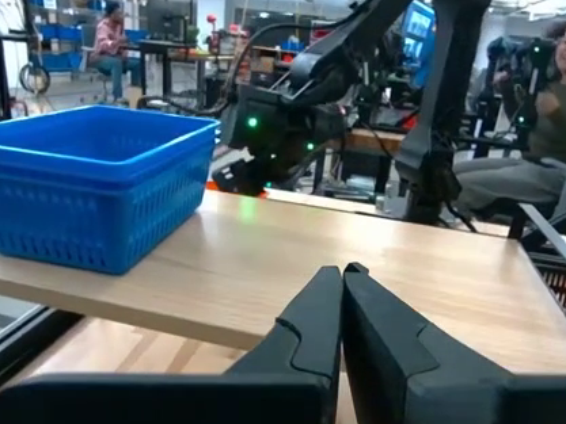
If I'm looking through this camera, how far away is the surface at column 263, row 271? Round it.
28 centimetres.
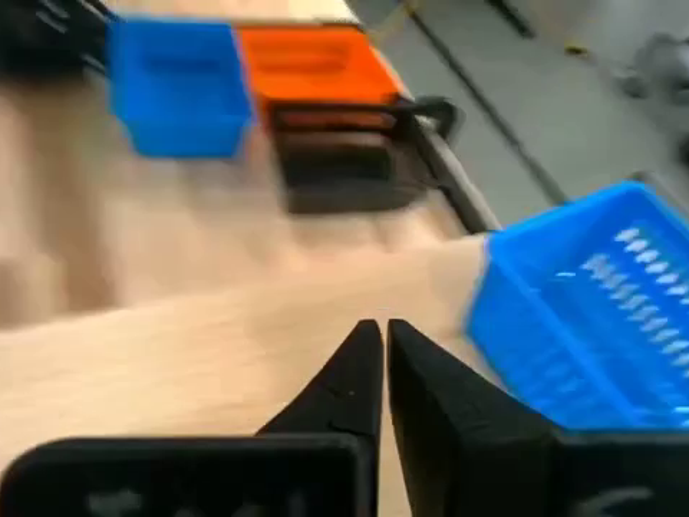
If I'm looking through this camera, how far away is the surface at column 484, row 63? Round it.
236 centimetres.
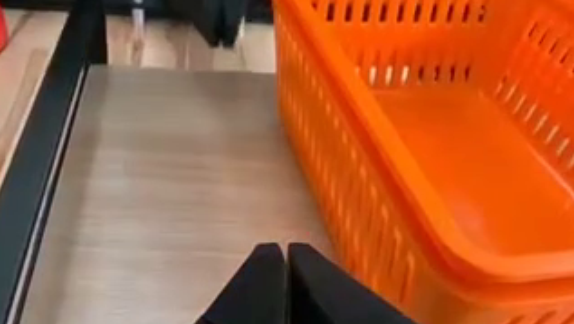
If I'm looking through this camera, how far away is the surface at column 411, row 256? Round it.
13 centimetres.
